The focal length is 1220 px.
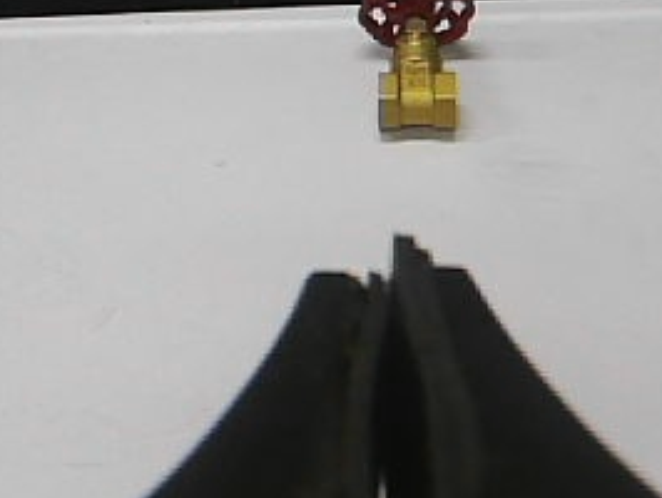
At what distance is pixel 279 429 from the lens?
0.093m

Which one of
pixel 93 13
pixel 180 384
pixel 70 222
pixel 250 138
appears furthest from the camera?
pixel 93 13

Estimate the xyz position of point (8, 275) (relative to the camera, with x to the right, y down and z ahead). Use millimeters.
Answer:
(-121, 9, 474)

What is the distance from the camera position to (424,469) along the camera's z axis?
0.096 meters

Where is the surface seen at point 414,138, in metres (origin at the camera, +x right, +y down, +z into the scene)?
(0.036, -0.047, 0.519)

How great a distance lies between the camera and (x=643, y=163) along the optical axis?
19.61 inches

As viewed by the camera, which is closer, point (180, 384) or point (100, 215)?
point (180, 384)

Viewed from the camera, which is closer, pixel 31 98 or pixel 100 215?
pixel 100 215

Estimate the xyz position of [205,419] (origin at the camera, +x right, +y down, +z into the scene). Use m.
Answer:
(-0.041, 0.056, 0.421)

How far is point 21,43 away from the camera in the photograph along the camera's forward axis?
58.4cm

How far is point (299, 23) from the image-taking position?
0.584 meters

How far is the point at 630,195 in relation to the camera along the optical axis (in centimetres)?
48.6

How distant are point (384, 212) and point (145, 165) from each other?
0.105 m

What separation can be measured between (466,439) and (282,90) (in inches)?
18.38

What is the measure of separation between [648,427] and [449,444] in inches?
13.19

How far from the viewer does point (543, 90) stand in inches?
21.11

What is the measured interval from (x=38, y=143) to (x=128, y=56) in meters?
0.069

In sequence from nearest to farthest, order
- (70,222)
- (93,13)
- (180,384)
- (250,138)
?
(180,384), (70,222), (250,138), (93,13)

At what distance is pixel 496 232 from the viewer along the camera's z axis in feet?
1.562

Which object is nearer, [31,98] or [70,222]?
[70,222]

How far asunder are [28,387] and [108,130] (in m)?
0.138

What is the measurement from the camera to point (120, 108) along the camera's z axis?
1.785 feet

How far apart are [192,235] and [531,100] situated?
161 millimetres
